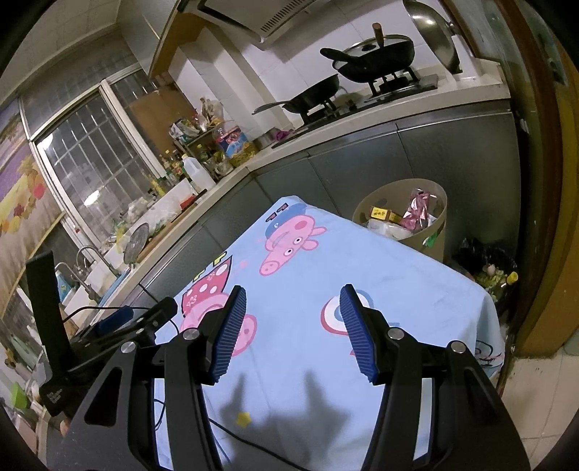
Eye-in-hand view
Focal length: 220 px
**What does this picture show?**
A black gripper reaches over a table with a cartoon-pig cloth in a kitchen, with a bin of rubbish at the far end and a stove and counter beyond.

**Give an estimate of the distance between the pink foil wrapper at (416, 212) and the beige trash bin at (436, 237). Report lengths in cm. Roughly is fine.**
approx. 6 cm

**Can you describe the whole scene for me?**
This is a tilted view of a kitchen, with black gripper fingers over a table covered by a pale-blue cloth printed with pink cartoon pigs. At the far end of the table is a round beige bin holding a yellow box, a pink wrapper and some clear plastic. Behind it, a counter with grey cabinets holds a gas stove with dark pans, a cluttered area of bottles and packets, and a sink by a window.

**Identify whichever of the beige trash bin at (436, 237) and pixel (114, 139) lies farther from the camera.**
pixel (114, 139)

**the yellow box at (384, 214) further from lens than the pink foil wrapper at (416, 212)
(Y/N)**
Y

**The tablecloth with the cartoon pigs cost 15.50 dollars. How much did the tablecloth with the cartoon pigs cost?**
15.50 dollars

